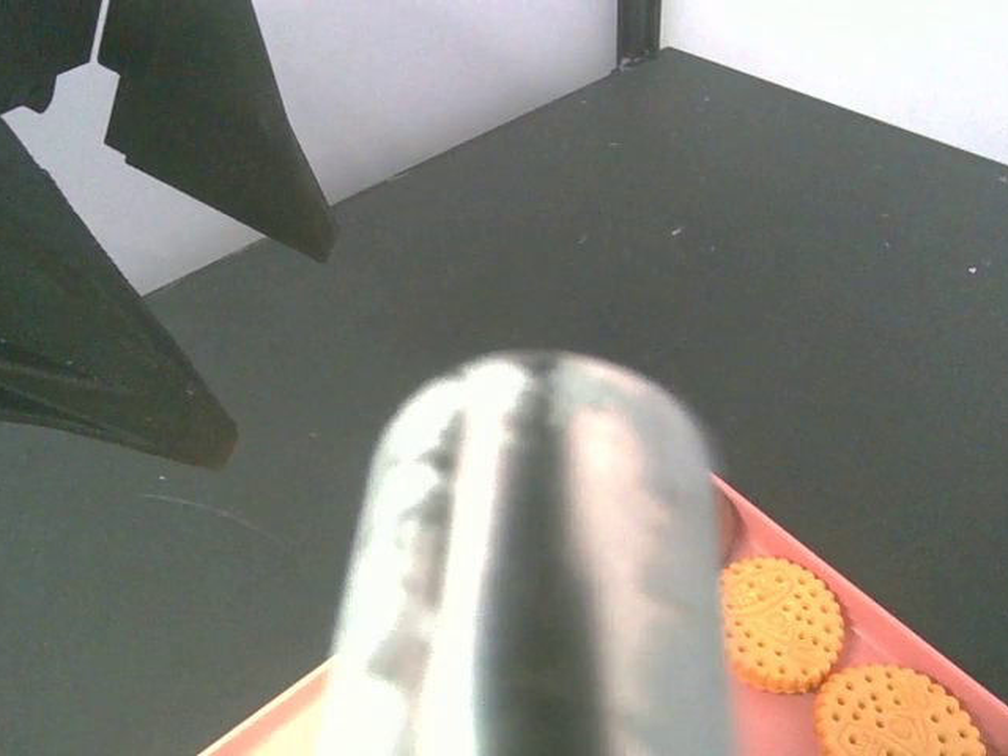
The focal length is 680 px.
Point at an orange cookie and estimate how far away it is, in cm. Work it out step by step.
Pixel: (778, 605)
Endpoints: (782, 559), (782, 692)
Span in the image = 692 - 559 = 133 px
Actual span ≈ 4.7 cm
Distance = focal length × actual span / span in the image = 680 × 4.7 / 133 = 24.0 cm
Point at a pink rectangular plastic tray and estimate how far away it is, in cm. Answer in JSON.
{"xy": [775, 717], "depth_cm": 22.9}
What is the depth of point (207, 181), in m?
0.193
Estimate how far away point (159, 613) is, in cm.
29.2
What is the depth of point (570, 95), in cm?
56.8
